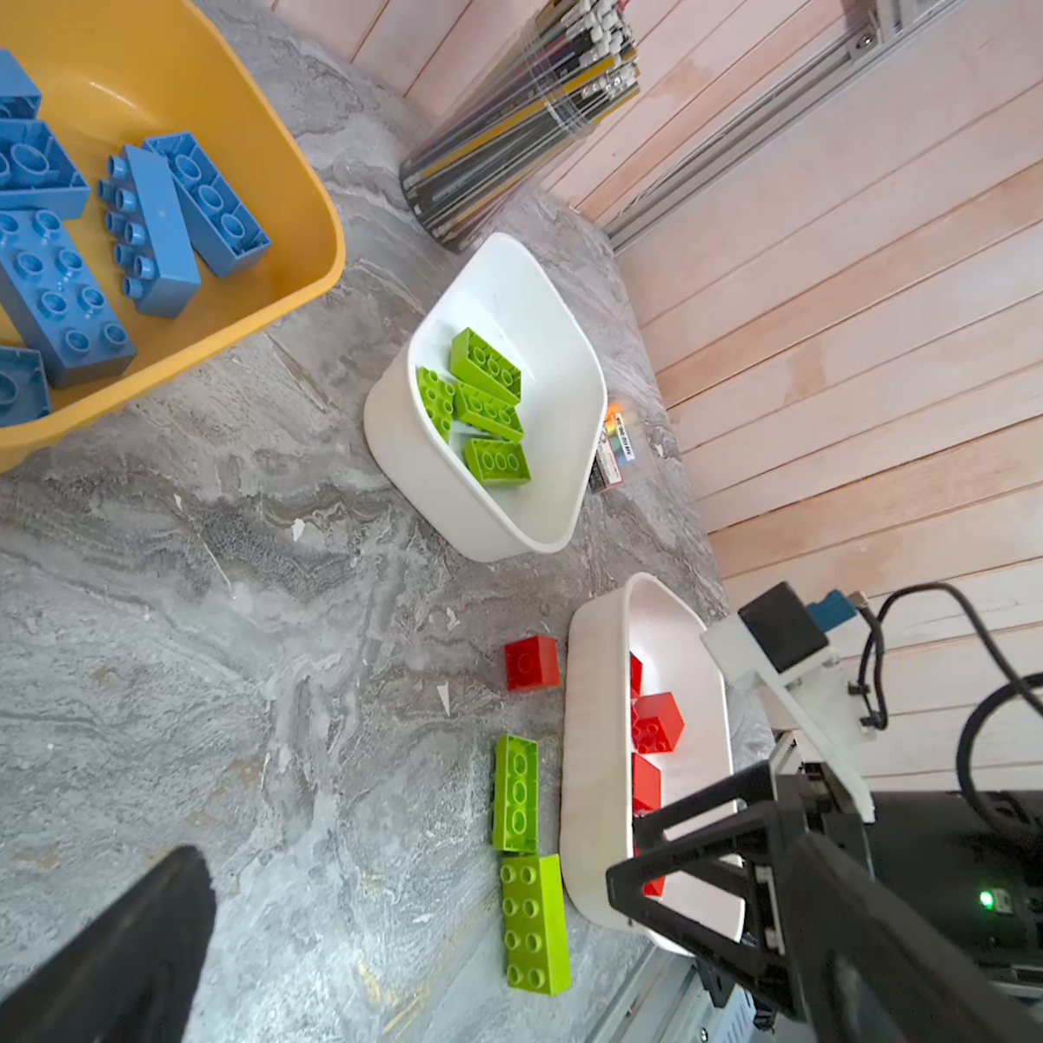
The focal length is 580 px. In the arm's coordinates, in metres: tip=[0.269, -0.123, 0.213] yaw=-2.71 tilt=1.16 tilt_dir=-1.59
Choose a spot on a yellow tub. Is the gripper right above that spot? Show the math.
Yellow tub: pixel (134, 67)
Where the gripper would land: (106, 886)
Gap right in the picture ≈ -0.097 m (measured parallel to the ground, though from here the point appears right of the landing spot)
Gap up in the picture ≈ 0.347 m
Picture right, in the arm's axes = (cos(yaw), sin(yaw)) = (cos(-2.71), sin(-2.71)) = (-0.908, -0.418)
Picture up, in the arm's axes = (-sin(yaw), cos(yaw)) = (0.418, -0.908)
Move = gap right × picture right + gap up × picture up = -0.097 × (-0.908, -0.418) + 0.347 × (0.418, -0.908) = (0.233, -0.275) m
Target = tip + move = (0.269, -0.123) + (0.233, -0.275) = (0.502, -0.398) m
Distance to move = √(0.233² + (-0.275)²) = 0.360 m
Lined up (within 0.02 m)? 0.360 ≥ 0.02, so no
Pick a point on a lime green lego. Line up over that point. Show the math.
Lime green lego: pixel (534, 906)
Where the gripper would land: (106, 886)
Gap right in the picture ≈ 0.216 m
Gap up in the picture ≈ -0.011 m
Picture right, in the arm's axes = (cos(yaw), sin(yaw)) = (cos(-2.71), sin(-2.71)) = (-0.908, -0.418)
Picture up, in the arm's axes = (-sin(yaw), cos(yaw)) = (0.418, -0.908)
Move = gap right × picture right + gap up × picture up = 0.216 × (-0.908, -0.418) + (-0.011) × (0.418, -0.908) = (-0.201, -0.080) m
Target = tip + move = (0.269, -0.123) + (-0.201, -0.080) = (0.068, -0.203) m
Distance to move = √((-0.201)² + (-0.080)²) = 0.216 m
Lined up before the move (within 0.02 m)? 0.216 ≥ 0.02, so no
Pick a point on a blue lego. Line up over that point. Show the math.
Blue lego: pixel (18, 244)
Where the gripper would land: (106, 886)
Gap right in the picture ≈ -0.103 m
Gap up in the picture ≈ 0.217 m
Picture right, in the arm's axes = (cos(yaw), sin(yaw)) = (cos(-2.71), sin(-2.71)) = (-0.908, -0.418)
Picture up, in the arm's axes = (-sin(yaw), cos(yaw)) = (0.418, -0.908)
Move = gap right × picture right + gap up × picture up = -0.103 × (-0.908, -0.418) + 0.217 × (0.418, -0.908) = (0.184, -0.154) m
Target = tip + move = (0.269, -0.123) + (0.184, -0.154) = (0.453, -0.277) m
Distance to move = √(0.184² + (-0.154)²) = 0.240 m
Lined up before the move (within 0.02 m)? 0.240 ≥ 0.02, so no
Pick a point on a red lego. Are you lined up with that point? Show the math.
Red lego: pixel (534, 657)
Where the gripper would land: (106, 886)
Gap right in the picture ≈ 0.222 m
Gap up in the picture ≈ 0.129 m
Picture right, in the arm's axes = (cos(yaw), sin(yaw)) = (cos(-2.71), sin(-2.71)) = (-0.908, -0.418)
Picture up, in the arm's axes = (-sin(yaw), cos(yaw)) = (0.418, -0.908)
Move = gap right × picture right + gap up × picture up = 0.222 × (-0.908, -0.418) + 0.129 × (0.418, -0.908) = (-0.148, -0.210) m
Target = tip + move = (0.269, -0.123) + (-0.148, -0.210) = (0.121, -0.333) m
Distance to move = √((-0.148)² + (-0.210)²) = 0.257 m
Lined up (within 0.02 m)? 0.257 ≥ 0.02, so no
